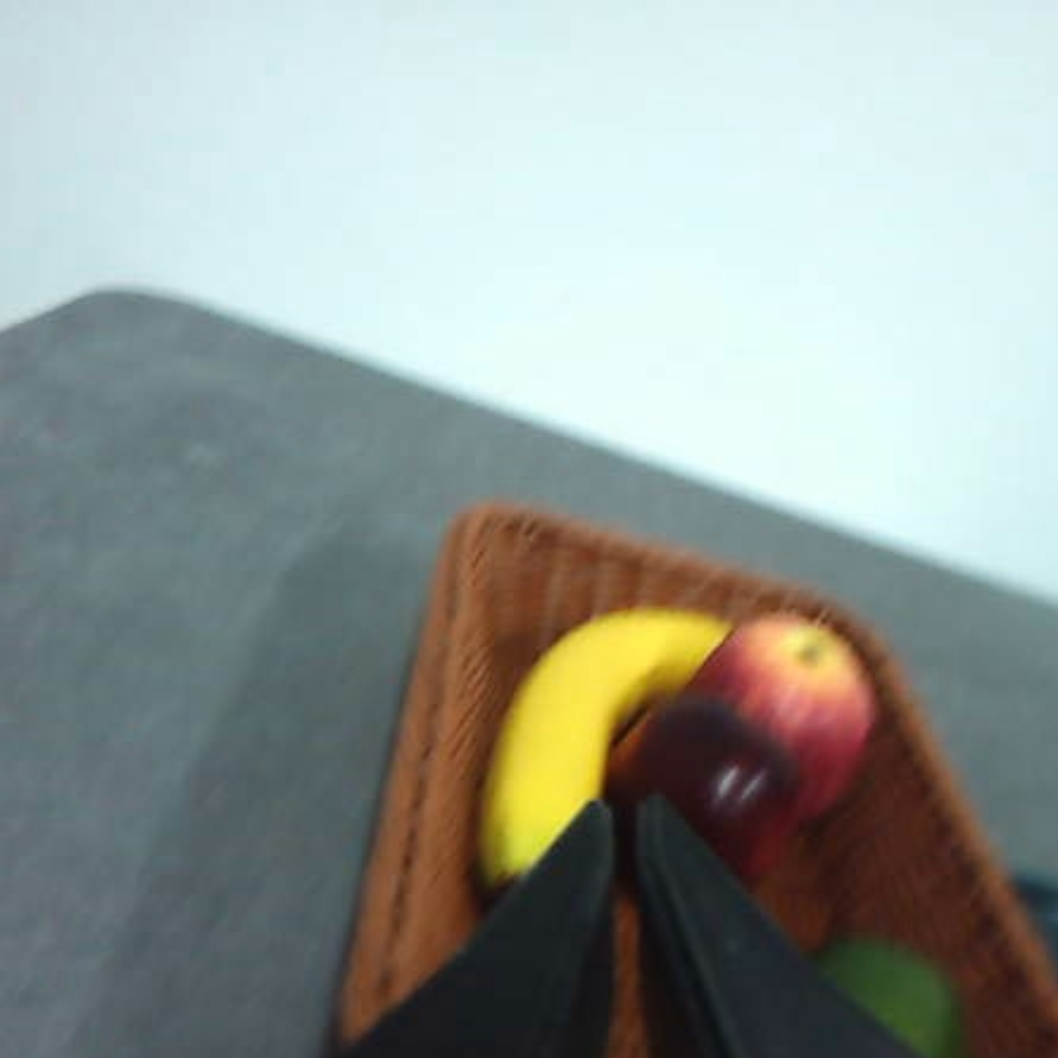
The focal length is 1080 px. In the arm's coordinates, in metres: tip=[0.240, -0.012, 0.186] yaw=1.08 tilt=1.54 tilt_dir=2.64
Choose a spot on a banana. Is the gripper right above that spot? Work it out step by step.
Banana: pixel (574, 726)
Spot straight below the gripper: below the image
Error right in the image ≈ 0.018 m
Error up in the image ≈ 0.213 m
Image right, in the arm's axes = (cos(yaw), sin(yaw)) = (cos(1.08), sin(1.08)) = (0.471, 0.882)
Image up, in the arm's axes = (-sin(yaw), cos(yaw)) = (-0.882, 0.471)
Move = error right · image right + error up · image up = 0.018 · (0.471, 0.882) + 0.213 · (-0.882, 0.471) = (-0.179, 0.116) m
Goal = tip + move = (0.240, -0.012) + (-0.179, 0.116) = (0.061, 0.104) m
Length of the move = √((-0.179)² + 0.116²) = 0.213 m
Lined up (within 0.02 m)? 0.213 ≥ 0.02, so no
